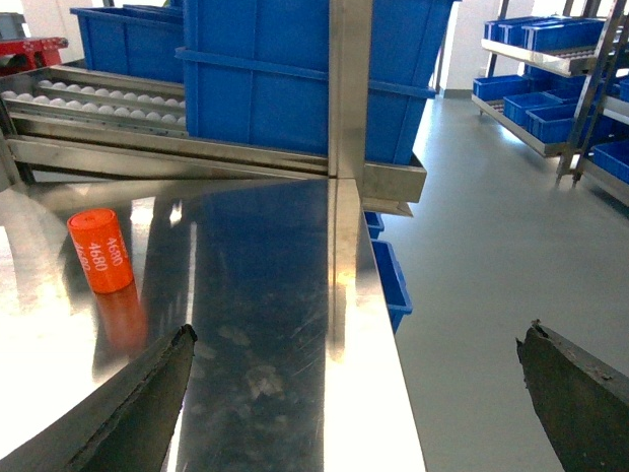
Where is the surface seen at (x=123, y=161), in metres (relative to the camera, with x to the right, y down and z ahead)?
(-0.355, -0.137, 0.758)

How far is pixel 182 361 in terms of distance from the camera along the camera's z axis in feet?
0.321

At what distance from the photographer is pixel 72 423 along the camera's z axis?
70 mm

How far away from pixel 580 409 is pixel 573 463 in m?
0.015

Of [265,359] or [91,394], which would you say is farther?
[265,359]

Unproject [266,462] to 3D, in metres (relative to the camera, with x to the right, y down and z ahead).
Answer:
(-0.034, 0.161, 0.284)

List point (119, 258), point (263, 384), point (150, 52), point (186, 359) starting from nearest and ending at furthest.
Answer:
point (186, 359) → point (263, 384) → point (119, 258) → point (150, 52)

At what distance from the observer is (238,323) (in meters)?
0.414

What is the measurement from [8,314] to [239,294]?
240 millimetres

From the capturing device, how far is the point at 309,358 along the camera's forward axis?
0.371m

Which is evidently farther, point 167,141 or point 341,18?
point 167,141

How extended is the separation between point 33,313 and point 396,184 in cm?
63.2

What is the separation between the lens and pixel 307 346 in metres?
0.384

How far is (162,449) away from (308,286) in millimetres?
382

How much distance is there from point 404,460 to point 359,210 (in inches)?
16.27

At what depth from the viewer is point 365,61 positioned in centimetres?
65.2

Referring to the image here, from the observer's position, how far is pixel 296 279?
0.482 meters

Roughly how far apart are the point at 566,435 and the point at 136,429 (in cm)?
8.8

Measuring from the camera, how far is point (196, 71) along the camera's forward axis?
756mm

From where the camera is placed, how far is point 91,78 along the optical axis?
3.762 feet

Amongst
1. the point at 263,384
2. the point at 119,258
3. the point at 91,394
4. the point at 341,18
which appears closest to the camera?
the point at 91,394

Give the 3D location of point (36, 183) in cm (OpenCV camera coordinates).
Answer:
(-50.8, -9.6, 74.3)

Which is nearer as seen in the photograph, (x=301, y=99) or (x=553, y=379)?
(x=553, y=379)
